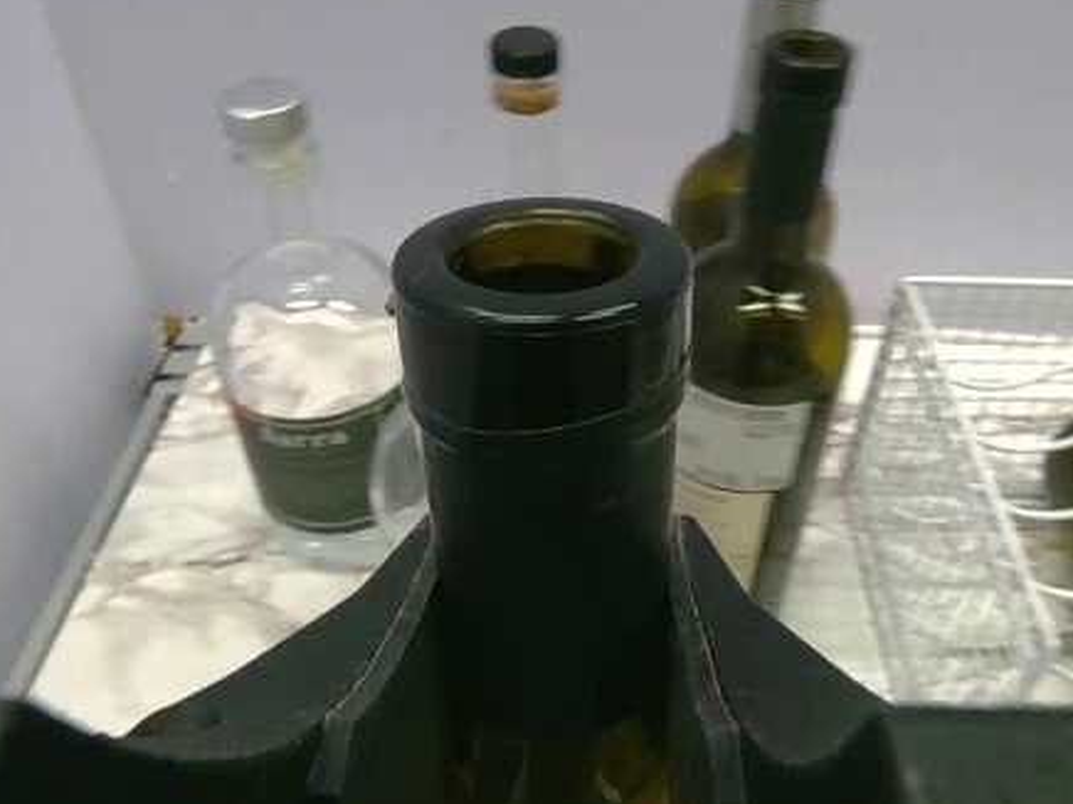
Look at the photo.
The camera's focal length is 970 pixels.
Query: Which side of the dark cap near column 521, row 48, left or right from the camera's view, can a gripper come in from sideways with no risk of bumping the silver cap near column 265, row 109? Format: JSON
Result: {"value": "right"}
Query: In the OpenGL convention, where the camera looks down the negative z axis, which object has a z value nearer to zero, the wine bottle near column 538, row 307 or the silver cap near column 265, row 109? Format: JSON
Result: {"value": "the wine bottle"}
Query: If a portrait-mode effect kept the foreground crisp and blurred the background, which of the silver cap near column 265, row 109 or the wine bottle near column 538, row 307 would end up blurrier? Format: JSON
Result: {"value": "the silver cap"}
Query: Is the silver cap near column 265, row 109 neither right of the centre nor in the exact middle of the photo? Format: JSON
Result: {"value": "yes"}
